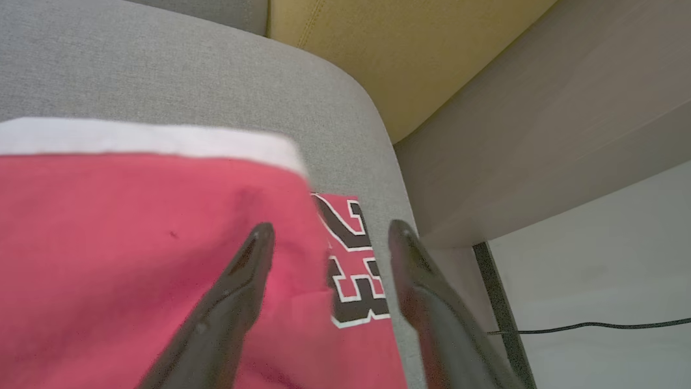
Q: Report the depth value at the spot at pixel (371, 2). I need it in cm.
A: The depth is 35.2 centimeters.
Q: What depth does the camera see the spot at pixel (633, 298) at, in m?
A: 0.571 meters.
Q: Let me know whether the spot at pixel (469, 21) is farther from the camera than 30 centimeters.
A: Yes
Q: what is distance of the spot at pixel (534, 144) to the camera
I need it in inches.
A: Maybe 18.3 inches.
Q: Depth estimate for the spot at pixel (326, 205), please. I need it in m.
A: 0.238 meters, roughly.
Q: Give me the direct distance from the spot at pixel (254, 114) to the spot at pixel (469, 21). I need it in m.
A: About 0.295 meters apart.
